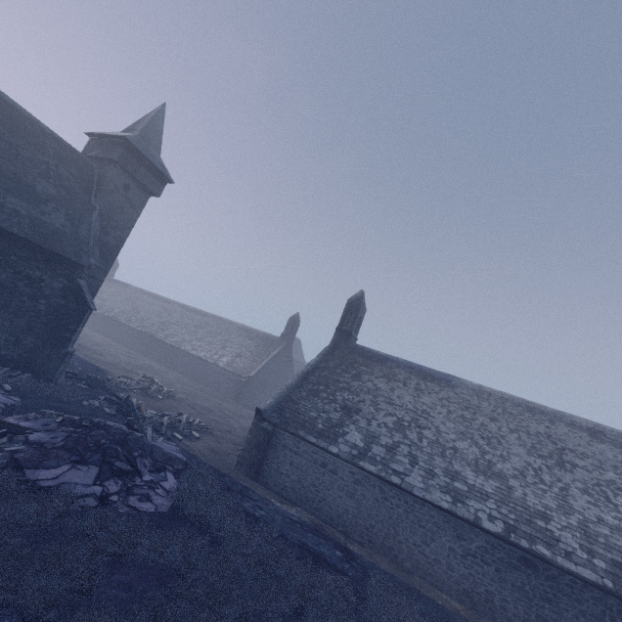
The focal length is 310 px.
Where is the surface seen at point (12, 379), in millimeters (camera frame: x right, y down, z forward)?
(-15058, 3501, 15722)

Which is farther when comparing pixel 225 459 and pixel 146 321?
pixel 146 321

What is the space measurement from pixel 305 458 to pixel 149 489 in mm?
7115

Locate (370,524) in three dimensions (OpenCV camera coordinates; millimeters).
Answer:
(2574, 9315, 13602)

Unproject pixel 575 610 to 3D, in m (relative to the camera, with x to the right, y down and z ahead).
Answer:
(9.09, 10.31, 10.76)

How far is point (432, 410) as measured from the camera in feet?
57.2

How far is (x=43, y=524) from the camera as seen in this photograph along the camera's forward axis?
748 cm

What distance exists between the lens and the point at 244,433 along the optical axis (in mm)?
23688

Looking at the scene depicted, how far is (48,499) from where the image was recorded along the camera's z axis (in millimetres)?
8275

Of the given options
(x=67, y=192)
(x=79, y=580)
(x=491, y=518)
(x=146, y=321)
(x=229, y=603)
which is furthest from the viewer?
(x=146, y=321)

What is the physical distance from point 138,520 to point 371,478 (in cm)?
933

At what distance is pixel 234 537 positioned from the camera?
9.68 m

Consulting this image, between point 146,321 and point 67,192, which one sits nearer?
point 67,192

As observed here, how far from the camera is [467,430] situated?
53.4 ft

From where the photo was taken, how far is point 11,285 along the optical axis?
1538 centimetres

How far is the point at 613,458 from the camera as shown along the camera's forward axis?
15323 millimetres

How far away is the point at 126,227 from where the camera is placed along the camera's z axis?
21923mm

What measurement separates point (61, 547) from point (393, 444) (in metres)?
12.9

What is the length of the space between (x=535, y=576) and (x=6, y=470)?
17636mm

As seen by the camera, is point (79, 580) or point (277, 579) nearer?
point (79, 580)

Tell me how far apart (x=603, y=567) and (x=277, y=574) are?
11.6 metres

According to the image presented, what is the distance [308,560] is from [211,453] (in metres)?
8.75

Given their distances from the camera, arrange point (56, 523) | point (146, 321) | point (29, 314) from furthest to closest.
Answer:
point (146, 321)
point (29, 314)
point (56, 523)
